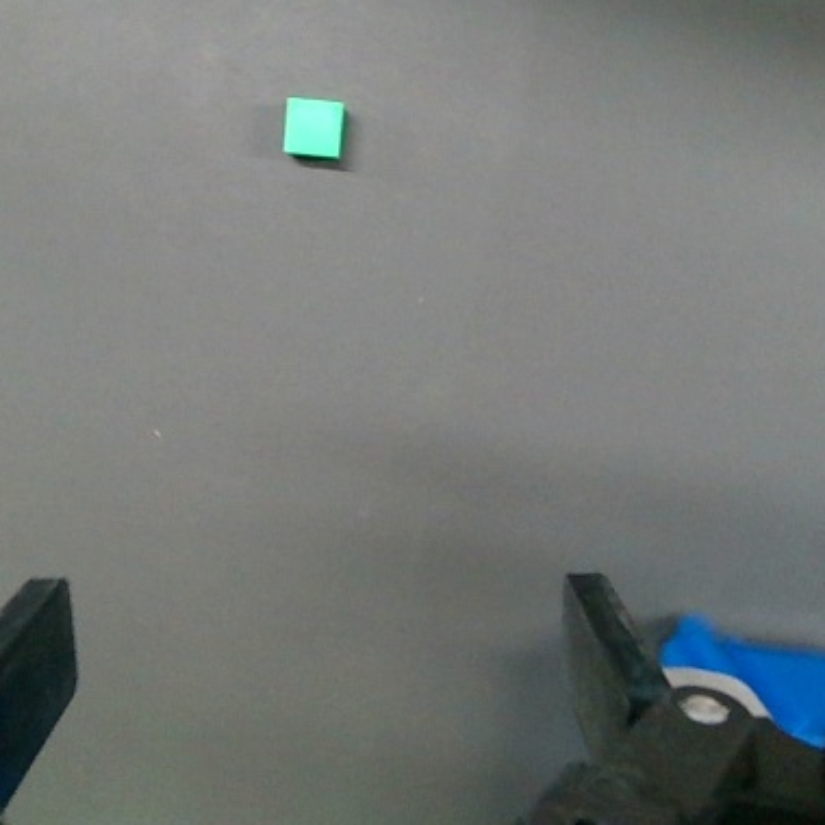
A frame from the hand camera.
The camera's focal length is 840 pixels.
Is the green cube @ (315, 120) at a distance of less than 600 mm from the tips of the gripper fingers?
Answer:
Yes
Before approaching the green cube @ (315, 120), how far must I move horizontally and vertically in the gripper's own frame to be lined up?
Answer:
Left: 28 mm, then up: 153 mm
